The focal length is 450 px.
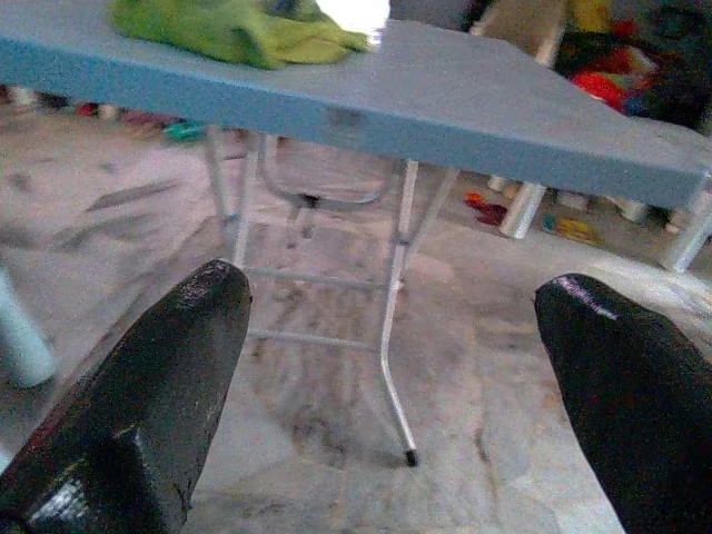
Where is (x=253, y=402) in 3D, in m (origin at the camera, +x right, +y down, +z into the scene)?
(-0.224, 0.299, 0.975)

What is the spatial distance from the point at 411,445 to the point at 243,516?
1.123 ft

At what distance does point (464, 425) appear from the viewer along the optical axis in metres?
1.02

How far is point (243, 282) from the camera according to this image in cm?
10.1

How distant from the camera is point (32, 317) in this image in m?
1.06

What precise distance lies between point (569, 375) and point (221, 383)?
68mm

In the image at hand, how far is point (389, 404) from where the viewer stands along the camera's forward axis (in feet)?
3.12

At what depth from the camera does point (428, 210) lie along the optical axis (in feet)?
2.69

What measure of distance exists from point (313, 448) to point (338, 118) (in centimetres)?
72.7

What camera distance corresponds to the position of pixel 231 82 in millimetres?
364

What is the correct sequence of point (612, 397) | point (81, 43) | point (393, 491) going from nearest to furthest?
point (612, 397), point (81, 43), point (393, 491)

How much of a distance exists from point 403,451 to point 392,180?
0.56 m

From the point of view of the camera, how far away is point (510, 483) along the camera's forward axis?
36.35 inches

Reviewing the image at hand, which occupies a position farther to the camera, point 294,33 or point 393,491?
point 393,491

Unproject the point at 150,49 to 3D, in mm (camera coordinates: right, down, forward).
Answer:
(-184, -192, 401)

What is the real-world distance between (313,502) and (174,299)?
2.857 feet

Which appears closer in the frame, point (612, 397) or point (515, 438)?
point (612, 397)

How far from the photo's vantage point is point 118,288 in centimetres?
118.3

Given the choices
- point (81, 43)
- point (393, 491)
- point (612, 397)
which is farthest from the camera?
point (393, 491)

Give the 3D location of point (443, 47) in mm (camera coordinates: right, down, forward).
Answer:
(149, -373, 774)

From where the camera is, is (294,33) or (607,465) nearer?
(607,465)

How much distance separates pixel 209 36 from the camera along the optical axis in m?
0.39

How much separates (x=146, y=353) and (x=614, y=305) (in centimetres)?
7.9
